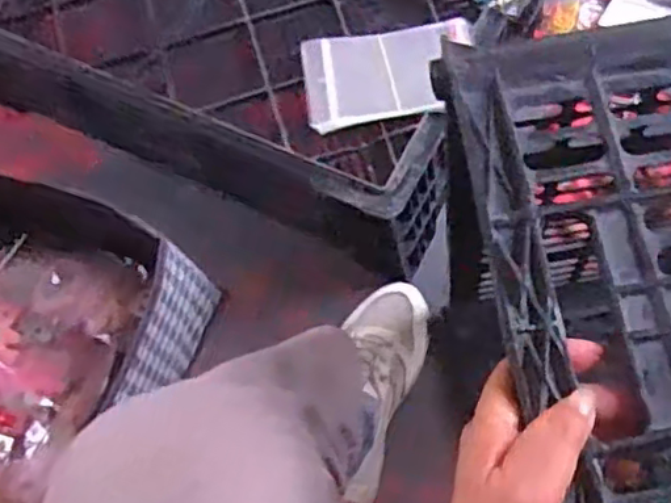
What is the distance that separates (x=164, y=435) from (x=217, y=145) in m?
0.534

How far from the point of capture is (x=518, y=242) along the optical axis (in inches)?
14.49

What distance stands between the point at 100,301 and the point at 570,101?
1.988ft

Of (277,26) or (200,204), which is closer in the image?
(277,26)

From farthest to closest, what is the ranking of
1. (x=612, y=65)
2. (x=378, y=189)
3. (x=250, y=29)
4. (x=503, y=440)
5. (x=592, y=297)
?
1. (x=250, y=29)
2. (x=378, y=189)
3. (x=612, y=65)
4. (x=592, y=297)
5. (x=503, y=440)

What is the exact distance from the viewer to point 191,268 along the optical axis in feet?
2.631

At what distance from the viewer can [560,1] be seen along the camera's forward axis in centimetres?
96.3

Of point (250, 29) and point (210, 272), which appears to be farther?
point (210, 272)

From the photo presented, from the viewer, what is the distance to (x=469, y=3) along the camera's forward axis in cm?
78.1

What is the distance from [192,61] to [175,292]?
245mm

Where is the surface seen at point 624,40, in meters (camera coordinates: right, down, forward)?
(0.156, -0.115, 0.396)

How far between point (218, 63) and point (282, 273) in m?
0.241

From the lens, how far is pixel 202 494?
14.45 inches

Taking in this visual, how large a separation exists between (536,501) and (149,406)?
0.620 feet

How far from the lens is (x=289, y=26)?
2.631 ft

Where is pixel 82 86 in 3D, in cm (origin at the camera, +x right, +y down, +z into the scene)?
(-25.8, -17.5, 86.7)

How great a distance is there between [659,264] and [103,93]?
667 millimetres

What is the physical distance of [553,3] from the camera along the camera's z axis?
3.163ft

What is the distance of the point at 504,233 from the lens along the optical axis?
37.0 centimetres

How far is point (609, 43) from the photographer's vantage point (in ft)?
1.299

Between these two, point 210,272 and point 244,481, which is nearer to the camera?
point 244,481

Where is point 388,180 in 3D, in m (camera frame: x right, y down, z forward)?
(0.051, -0.066, 0.720)

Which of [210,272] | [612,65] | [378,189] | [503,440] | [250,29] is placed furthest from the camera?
[210,272]
